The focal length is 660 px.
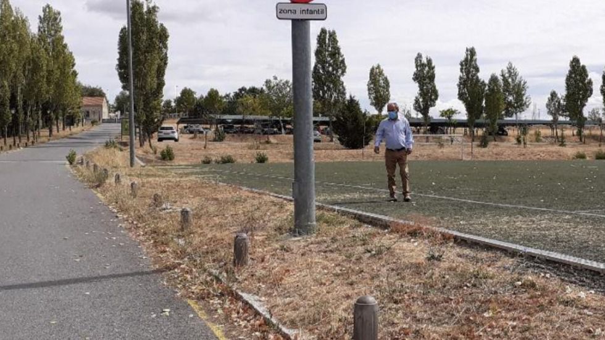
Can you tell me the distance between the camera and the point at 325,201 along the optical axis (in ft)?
41.6

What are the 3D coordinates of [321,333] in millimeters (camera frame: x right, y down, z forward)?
(139, 1207, 4898)

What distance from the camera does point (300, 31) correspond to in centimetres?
872

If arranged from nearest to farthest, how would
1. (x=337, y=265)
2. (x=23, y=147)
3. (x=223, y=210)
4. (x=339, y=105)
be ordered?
(x=337, y=265) < (x=223, y=210) < (x=23, y=147) < (x=339, y=105)

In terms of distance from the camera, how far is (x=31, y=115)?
65.9 m

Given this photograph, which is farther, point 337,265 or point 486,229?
point 486,229

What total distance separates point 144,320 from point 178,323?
0.30 metres

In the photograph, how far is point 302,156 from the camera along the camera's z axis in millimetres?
8797

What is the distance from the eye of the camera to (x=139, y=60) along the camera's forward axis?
1907 inches

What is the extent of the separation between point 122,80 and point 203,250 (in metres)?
55.6

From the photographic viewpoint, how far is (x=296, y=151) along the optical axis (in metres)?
8.85

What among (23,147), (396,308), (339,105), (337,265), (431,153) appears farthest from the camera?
(339,105)

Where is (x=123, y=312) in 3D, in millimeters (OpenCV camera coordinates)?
(-1574, 1252, 5828)

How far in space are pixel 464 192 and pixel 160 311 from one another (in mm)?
9868

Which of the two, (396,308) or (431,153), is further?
(431,153)

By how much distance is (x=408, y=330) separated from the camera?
4727 millimetres

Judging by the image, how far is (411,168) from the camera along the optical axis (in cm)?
2730

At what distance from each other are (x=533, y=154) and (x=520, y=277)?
40.3 meters

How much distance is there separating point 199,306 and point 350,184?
39.4 ft

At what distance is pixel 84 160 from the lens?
30.8m

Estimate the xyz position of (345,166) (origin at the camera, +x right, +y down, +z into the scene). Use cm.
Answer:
(199, -17, 3073)

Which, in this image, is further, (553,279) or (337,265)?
(337,265)

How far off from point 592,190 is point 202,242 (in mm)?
9495
